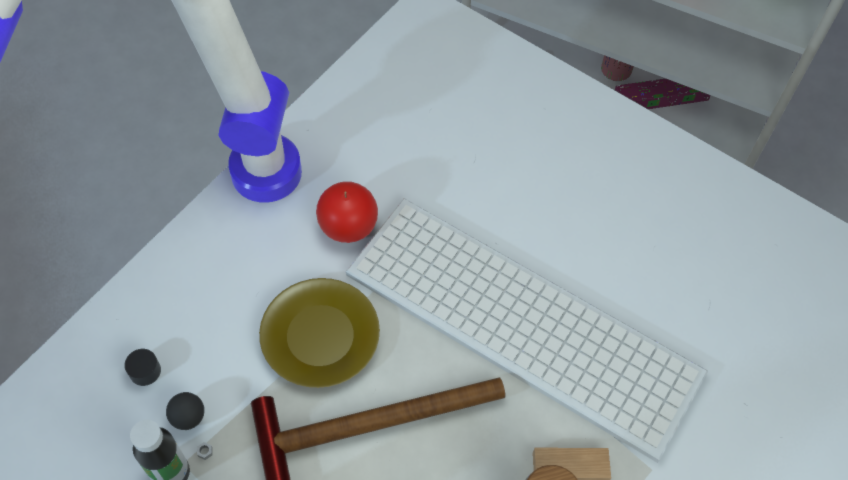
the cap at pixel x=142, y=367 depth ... 1.16 m.
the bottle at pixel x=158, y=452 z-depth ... 1.02 m.
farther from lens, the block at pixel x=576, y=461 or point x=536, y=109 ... Point x=536, y=109.
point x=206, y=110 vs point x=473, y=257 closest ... Point x=473, y=257.
